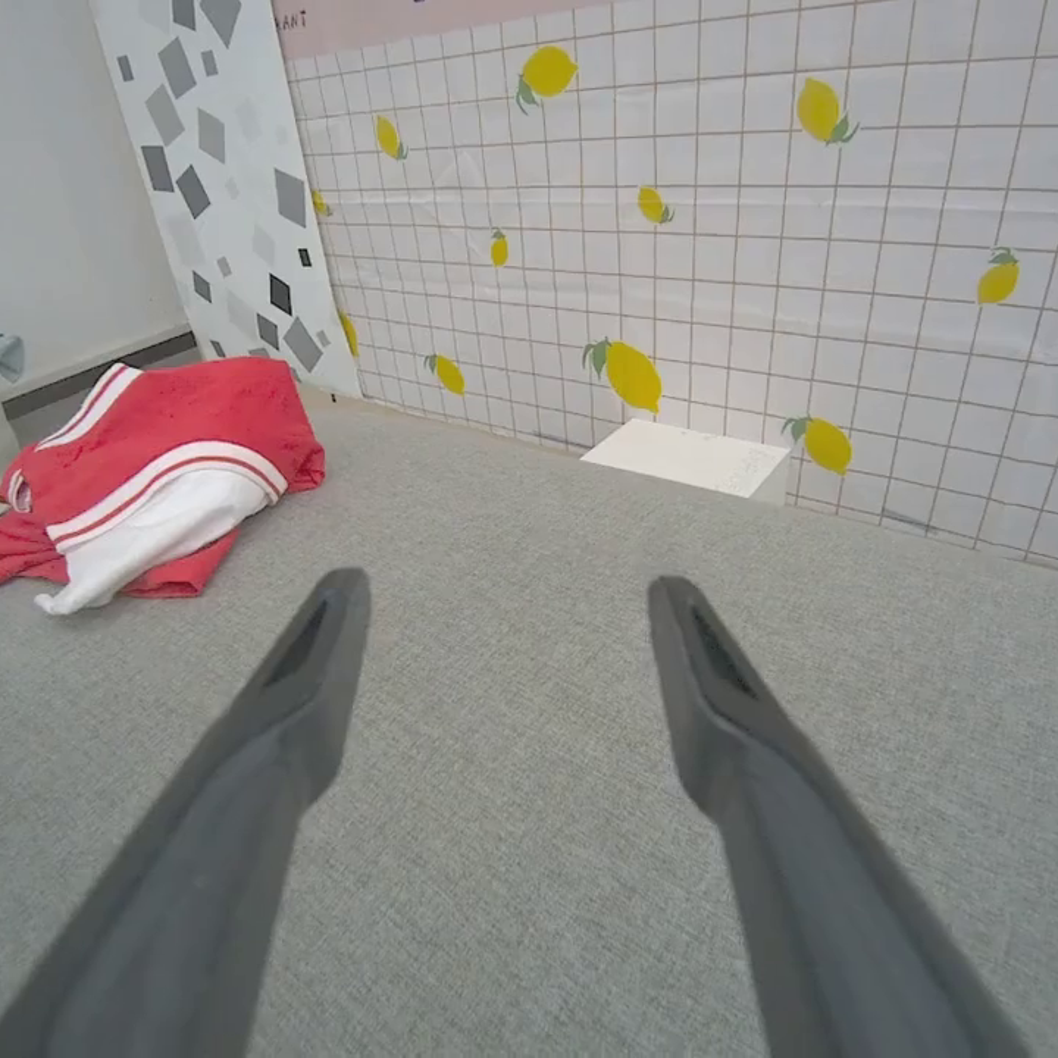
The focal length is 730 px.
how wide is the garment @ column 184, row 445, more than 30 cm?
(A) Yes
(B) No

(B) No

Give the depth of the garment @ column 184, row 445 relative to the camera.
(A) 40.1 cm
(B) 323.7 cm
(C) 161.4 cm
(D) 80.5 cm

(A) 40.1 cm

